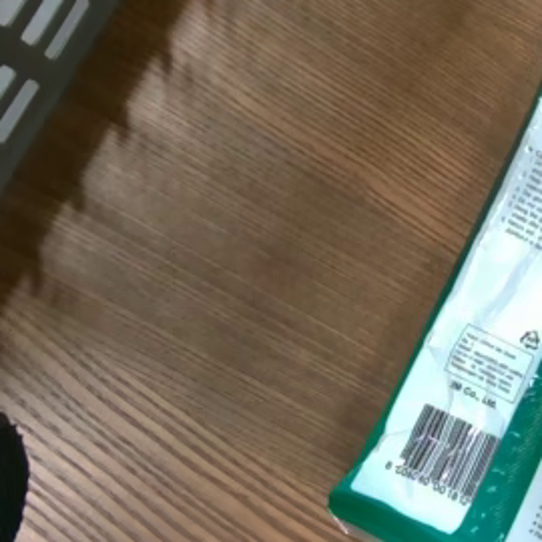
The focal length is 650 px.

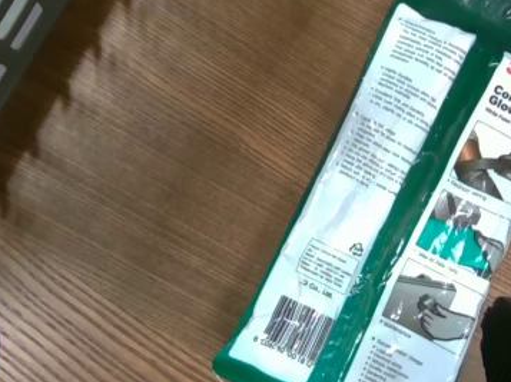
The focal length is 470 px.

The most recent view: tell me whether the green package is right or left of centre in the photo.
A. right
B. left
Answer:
A. right
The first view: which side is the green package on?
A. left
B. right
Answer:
B. right
